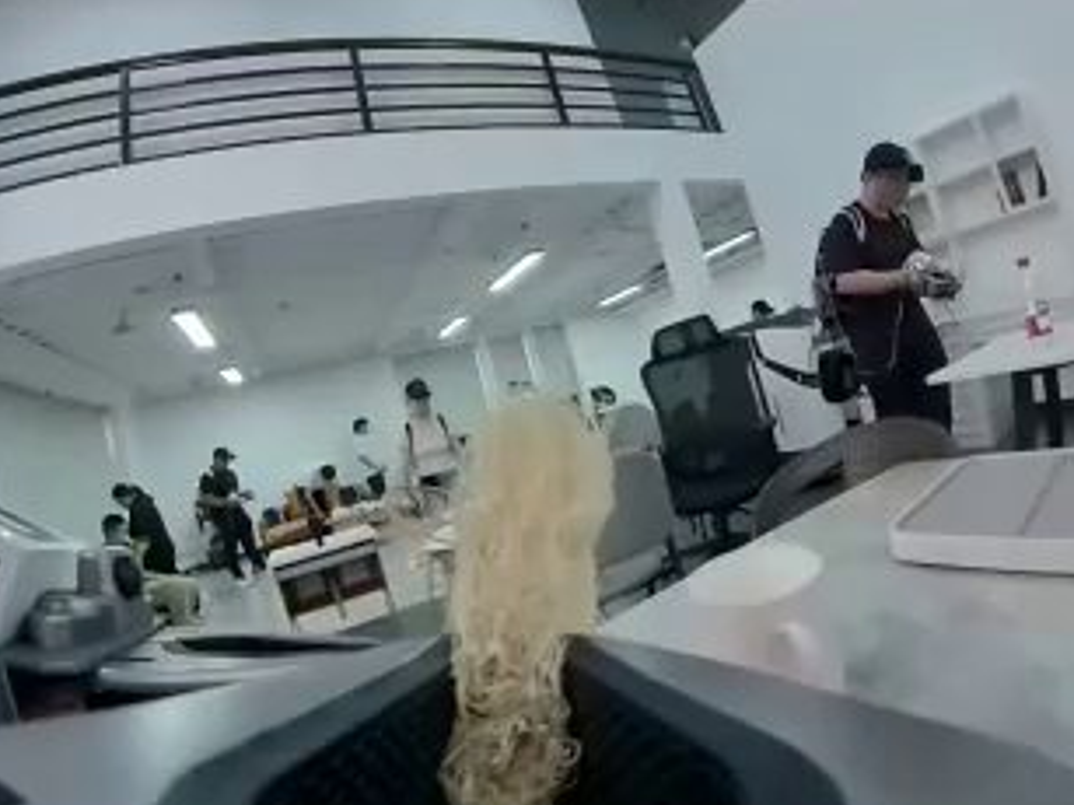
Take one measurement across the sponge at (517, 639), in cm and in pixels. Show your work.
Real span: about 2.4 cm
Opposite edges: (444, 632), (570, 644)
Span in the image = sqrt((570 - 444)^2 + (644 - 632)^2) = 127 px
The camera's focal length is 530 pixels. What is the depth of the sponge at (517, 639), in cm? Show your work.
Distance = focal length * real span / span in the image = 530 * 2.4 / 127 = 10.0 cm
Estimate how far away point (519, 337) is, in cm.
554.6
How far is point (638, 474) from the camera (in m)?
1.223
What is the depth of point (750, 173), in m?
3.971
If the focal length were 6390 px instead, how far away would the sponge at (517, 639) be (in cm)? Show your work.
Distance = focal length * real span / span in the image = 6390 * 2.4 / 127 = 120.8 cm
